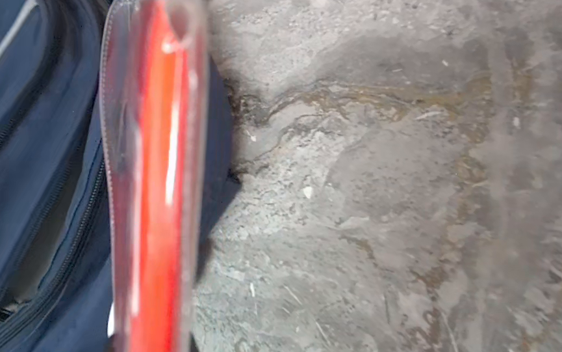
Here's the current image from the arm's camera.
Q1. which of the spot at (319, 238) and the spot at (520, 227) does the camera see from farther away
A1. spot at (319, 238)

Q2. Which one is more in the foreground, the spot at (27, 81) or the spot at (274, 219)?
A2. spot at (27, 81)

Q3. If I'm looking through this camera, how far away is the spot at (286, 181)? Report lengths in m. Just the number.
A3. 0.258

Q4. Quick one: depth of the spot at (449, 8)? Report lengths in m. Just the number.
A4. 0.234

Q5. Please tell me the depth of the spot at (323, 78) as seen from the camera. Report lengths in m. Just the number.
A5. 0.258

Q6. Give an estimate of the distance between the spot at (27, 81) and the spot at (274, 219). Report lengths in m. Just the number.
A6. 0.155

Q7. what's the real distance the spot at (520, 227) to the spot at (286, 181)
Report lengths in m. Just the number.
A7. 0.100

